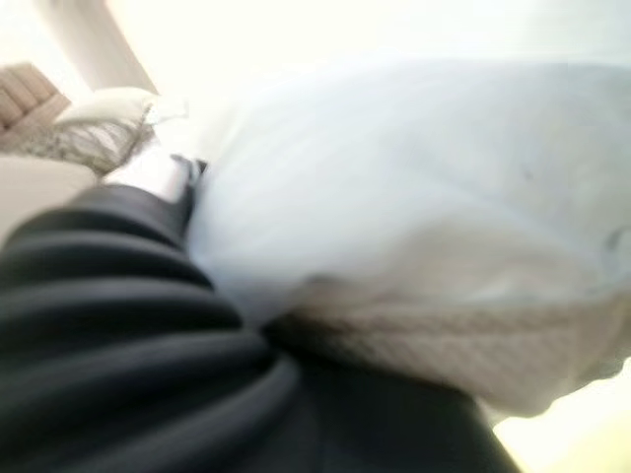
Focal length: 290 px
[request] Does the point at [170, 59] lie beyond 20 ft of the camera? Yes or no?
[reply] no
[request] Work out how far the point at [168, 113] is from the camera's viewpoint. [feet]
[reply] 3.7 ft
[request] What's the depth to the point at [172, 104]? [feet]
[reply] 3.8 ft
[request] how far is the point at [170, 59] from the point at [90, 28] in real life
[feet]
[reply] 1.8 ft
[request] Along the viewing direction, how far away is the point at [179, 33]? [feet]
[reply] 7.4 ft
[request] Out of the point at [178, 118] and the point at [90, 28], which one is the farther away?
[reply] the point at [90, 28]
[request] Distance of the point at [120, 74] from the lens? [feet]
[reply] 7.2 ft
